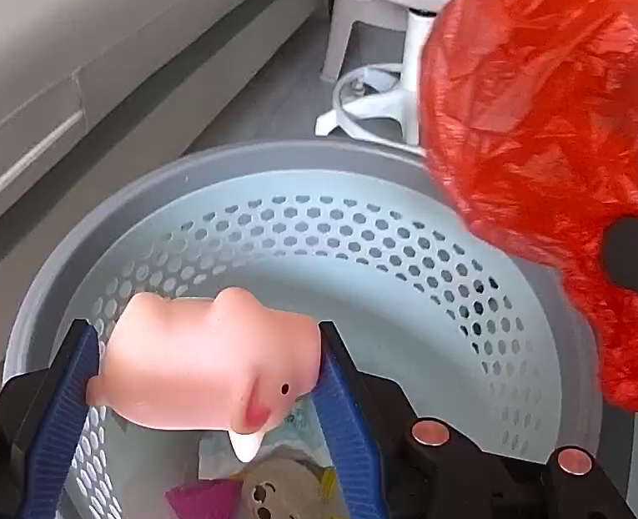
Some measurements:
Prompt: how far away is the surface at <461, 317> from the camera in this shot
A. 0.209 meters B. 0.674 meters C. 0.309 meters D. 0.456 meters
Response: C

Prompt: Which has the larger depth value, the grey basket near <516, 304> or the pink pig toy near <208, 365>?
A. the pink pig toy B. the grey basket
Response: B

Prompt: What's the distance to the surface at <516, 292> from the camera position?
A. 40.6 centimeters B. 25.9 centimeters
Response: B

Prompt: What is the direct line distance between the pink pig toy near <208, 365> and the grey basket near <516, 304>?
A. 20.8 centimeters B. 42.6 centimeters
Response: A

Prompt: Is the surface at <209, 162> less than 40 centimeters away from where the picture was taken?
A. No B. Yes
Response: B

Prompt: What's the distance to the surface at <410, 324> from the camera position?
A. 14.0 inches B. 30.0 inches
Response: A

